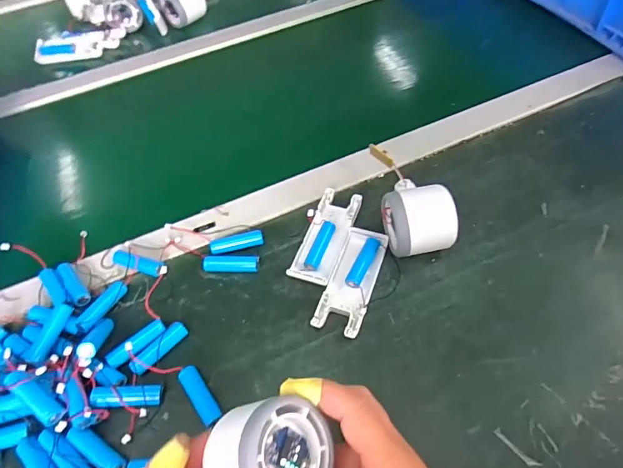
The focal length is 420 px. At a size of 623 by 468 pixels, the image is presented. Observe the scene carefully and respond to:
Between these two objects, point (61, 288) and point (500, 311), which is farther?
point (61, 288)

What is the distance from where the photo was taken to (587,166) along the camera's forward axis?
433 mm

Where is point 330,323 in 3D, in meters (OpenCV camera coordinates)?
(0.017, 0.077, 0.364)

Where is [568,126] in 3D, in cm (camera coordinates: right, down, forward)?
(29.1, -12.2, 46.9)

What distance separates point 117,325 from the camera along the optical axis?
38.3cm

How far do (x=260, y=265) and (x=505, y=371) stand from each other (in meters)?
0.230

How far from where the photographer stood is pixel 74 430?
12.58 inches

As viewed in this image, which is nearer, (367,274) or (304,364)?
(304,364)

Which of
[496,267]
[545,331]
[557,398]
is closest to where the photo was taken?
[557,398]

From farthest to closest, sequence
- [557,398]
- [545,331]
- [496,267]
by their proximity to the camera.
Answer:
[496,267]
[545,331]
[557,398]

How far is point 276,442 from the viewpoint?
0.229m

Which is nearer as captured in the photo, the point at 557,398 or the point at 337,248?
the point at 557,398

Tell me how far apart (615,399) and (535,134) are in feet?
0.939

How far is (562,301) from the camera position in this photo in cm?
35.3

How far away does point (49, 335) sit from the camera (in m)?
0.357

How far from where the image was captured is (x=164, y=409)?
336 mm

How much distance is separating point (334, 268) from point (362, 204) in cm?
8.1

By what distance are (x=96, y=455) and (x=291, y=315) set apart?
17.6cm

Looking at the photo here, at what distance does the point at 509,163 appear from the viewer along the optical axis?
0.446 metres

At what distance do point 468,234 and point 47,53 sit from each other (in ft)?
2.206

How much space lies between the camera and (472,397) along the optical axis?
316mm

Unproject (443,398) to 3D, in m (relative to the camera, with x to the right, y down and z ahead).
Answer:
(0.101, 0.125, 0.318)

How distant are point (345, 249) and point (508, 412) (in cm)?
18.8
